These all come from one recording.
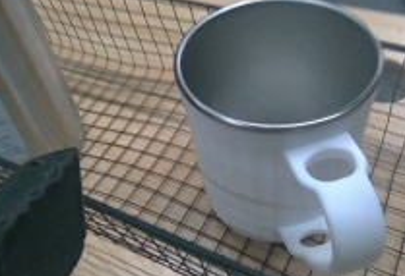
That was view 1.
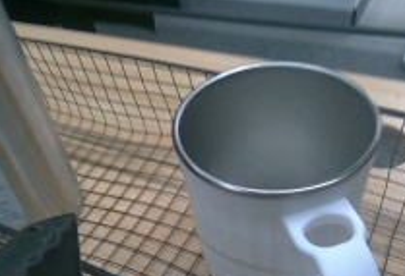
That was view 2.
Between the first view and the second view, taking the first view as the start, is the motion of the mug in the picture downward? Yes
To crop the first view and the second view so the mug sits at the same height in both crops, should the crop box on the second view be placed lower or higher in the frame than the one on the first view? Lower
